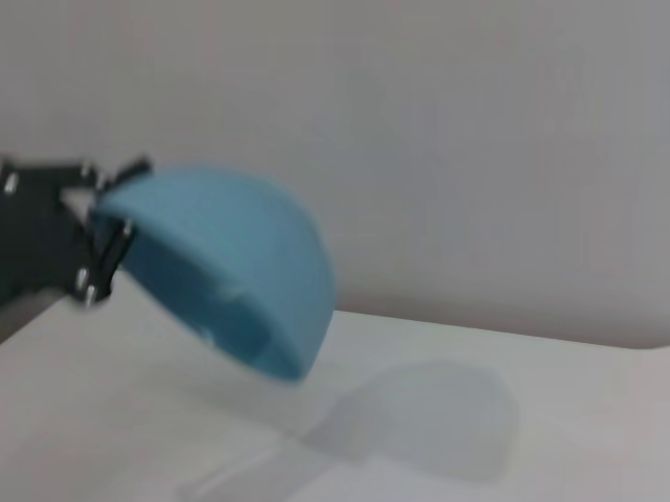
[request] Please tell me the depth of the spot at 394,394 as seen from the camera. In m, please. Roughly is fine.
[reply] 0.54 m
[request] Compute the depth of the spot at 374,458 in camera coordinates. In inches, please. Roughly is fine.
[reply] 19 in
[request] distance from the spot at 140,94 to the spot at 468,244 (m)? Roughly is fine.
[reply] 0.35 m
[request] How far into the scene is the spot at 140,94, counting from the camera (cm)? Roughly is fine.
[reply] 62 cm
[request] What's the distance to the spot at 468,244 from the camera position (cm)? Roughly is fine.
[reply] 57 cm
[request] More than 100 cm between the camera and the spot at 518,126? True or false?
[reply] false
